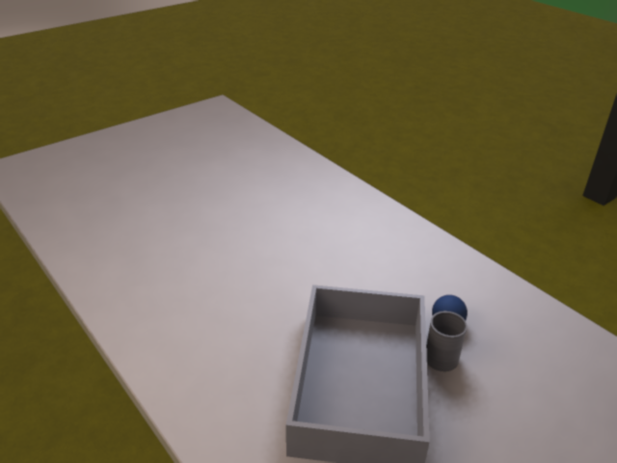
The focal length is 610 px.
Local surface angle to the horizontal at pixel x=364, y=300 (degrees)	90
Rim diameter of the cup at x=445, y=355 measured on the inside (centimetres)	4.9
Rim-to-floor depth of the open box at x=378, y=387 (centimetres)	6.0
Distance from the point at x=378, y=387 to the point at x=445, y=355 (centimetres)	11.1
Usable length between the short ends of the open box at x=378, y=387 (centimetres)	25.4
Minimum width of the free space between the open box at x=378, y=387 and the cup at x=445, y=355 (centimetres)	0.6
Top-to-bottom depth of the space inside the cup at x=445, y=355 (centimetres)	7.3
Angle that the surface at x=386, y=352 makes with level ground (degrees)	0
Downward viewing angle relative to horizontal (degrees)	36
